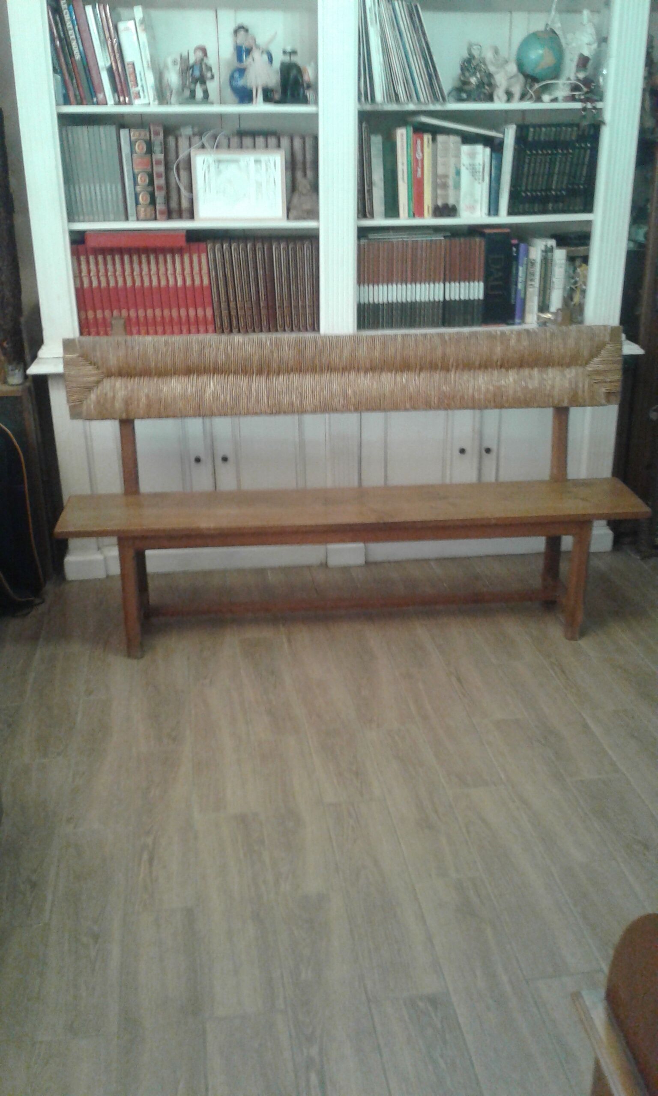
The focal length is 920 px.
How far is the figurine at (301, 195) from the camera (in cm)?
332.3
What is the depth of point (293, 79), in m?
3.18
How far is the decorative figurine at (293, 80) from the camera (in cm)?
322.3
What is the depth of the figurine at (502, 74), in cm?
329.4
